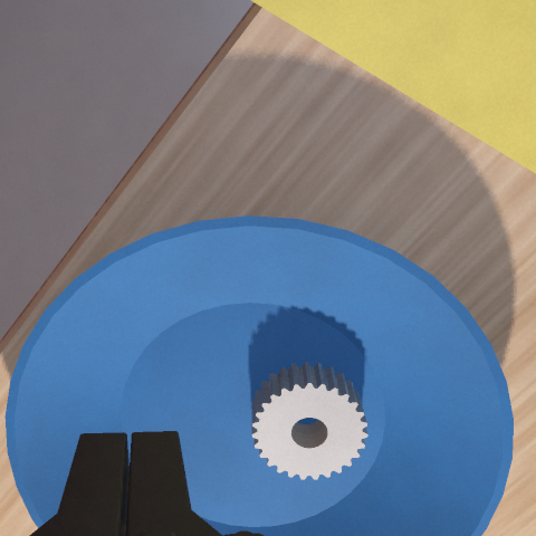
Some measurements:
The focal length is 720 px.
Q: Approach-axis distance from fingertips to the point at (230,172), please.
(a) 9.3 centimeters
(b) 4.9 centimeters
A: a
Q: On which side, left or right, of the fingers is the gear at (315,438)?
(a) right
(b) left
A: a
Q: How far must I push the gripper forward so the fingertips line up with the plate at (236,327)?
(a) 13.6 centimeters
(b) 5.1 centimeters
(c) 22.3 centimeters
(d) 8.3 centimeters
A: d
Q: how far is the gear at (315,438) in front of gripper along the direction its pointing
(a) 12.4 centimeters
(b) 3.8 centimeters
(c) 6.8 centimeters
A: c
Q: I need to line up with the plate at (236,327). How far sideways?
(a) 3.0 centimeters right
(b) 3.0 centimeters left
A: a
Q: The point at (87,239) or the point at (310,27): which one is nearer the fingertips?
(a) the point at (87,239)
(b) the point at (310,27)
A: a
Q: Before approaching the point at (230,172), how far must I move horizontally and vertically to be lined up?
(a) 2.7 centimeters left, then 3.1 centimeters up
(b) 2.7 centimeters right, then 3.1 centimeters up
(c) 2.7 centimeters right, then 3.1 centimeters down
(d) 2.7 centimeters left, then 3.1 centimeters down
A: b
